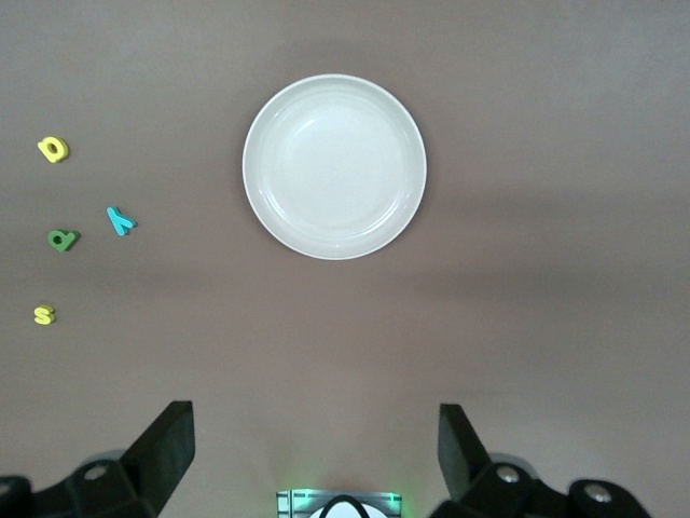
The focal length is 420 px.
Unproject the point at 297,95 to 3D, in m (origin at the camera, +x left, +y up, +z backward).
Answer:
(0.053, 0.171, -0.432)

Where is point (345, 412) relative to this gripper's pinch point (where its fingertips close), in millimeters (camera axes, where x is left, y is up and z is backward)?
(-8, -156, -427)

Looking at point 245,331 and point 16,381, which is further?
point 16,381

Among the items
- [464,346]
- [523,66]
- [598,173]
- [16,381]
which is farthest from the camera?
[16,381]

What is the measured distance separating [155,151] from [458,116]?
0.339 meters

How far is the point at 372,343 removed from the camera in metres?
0.550

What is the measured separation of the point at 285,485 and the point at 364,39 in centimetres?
62.5

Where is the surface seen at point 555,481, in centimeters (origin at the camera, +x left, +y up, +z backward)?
(-31.7, -33.7, -62.9)

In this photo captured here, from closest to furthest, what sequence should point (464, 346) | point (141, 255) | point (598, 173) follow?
point (598, 173) < point (141, 255) < point (464, 346)

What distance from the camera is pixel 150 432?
0.410ft

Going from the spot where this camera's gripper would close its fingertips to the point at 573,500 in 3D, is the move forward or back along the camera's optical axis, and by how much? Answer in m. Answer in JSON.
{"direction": "back", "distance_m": 0.067}

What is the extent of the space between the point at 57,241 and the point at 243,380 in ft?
0.956

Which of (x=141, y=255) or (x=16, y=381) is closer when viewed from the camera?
(x=141, y=255)

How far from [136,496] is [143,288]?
0.472m

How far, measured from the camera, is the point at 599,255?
502 millimetres

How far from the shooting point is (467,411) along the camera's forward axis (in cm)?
58.6

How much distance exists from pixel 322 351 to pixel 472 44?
400 millimetres

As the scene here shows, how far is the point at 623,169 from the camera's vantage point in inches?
18.35

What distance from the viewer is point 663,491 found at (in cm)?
62.9

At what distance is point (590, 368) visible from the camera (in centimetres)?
55.7

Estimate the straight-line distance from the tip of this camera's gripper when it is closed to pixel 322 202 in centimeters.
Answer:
34.3

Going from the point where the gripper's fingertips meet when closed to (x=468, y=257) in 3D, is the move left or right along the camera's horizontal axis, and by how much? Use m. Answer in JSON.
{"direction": "right", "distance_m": 0.157}

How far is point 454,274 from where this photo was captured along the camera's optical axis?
1.687 feet

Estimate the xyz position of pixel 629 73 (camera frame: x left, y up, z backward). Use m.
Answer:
(-0.294, 0.195, -0.432)

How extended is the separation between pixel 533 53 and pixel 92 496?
1.623ft

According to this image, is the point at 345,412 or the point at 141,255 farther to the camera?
the point at 345,412

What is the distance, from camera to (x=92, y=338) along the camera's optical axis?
0.557 meters
